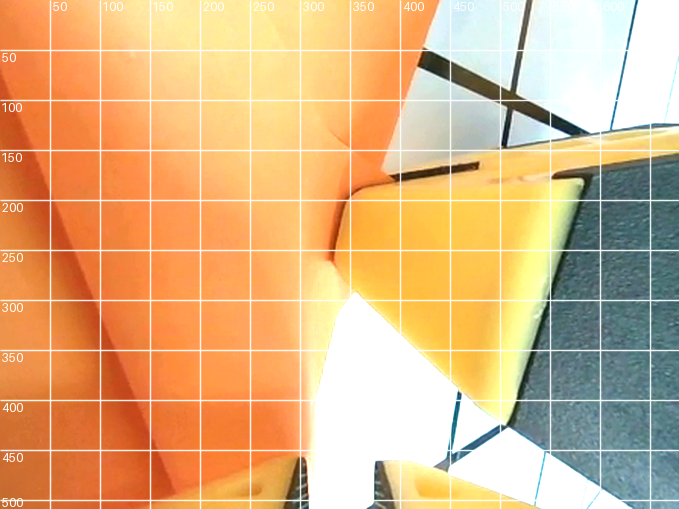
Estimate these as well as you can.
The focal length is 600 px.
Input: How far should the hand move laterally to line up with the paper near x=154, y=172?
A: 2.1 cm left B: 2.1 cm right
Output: A
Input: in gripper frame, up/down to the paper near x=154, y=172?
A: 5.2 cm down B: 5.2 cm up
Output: B
